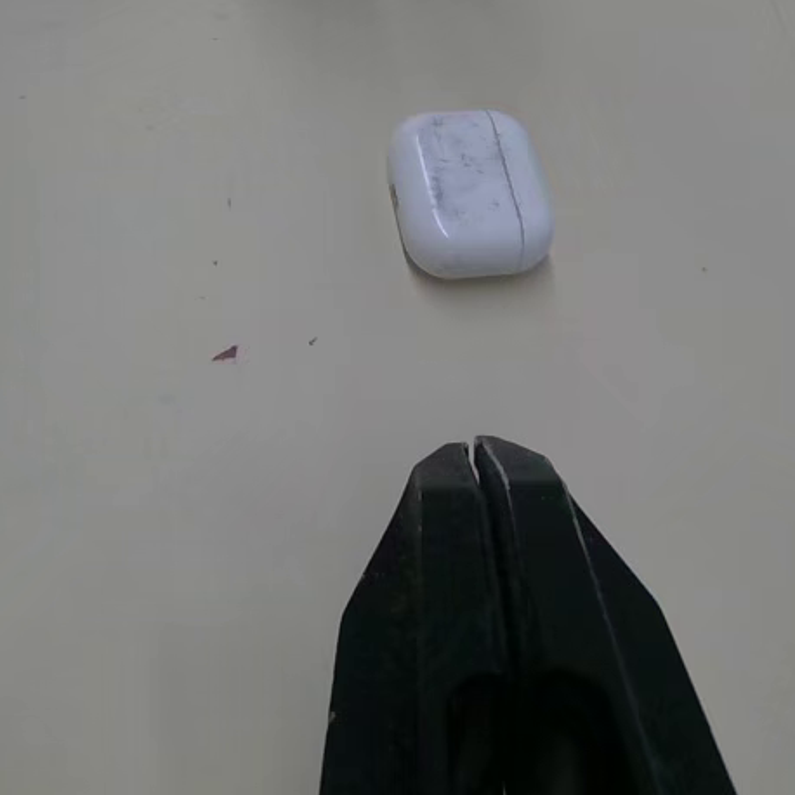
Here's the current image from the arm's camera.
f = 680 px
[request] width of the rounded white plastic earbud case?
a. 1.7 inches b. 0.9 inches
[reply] a.
